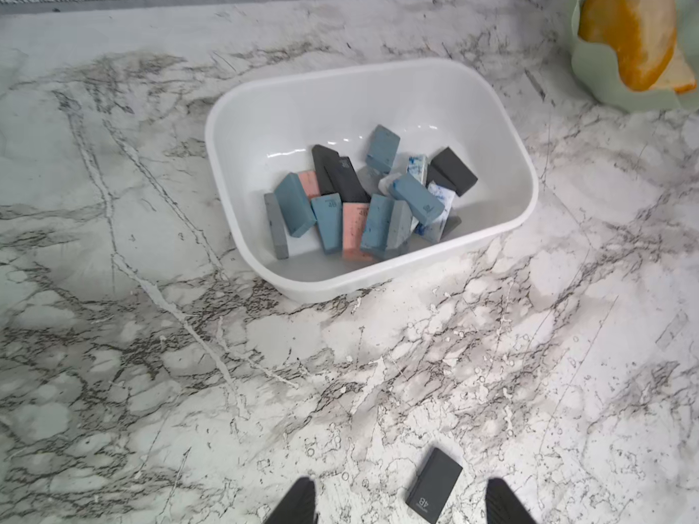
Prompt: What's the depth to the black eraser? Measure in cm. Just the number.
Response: 25.1

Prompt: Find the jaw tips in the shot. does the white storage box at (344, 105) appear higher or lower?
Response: higher

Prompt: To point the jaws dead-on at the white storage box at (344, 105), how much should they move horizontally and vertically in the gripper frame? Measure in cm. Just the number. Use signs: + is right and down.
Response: -4.2, -9.9

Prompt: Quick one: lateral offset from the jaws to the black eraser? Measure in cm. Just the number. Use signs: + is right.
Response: +3.0

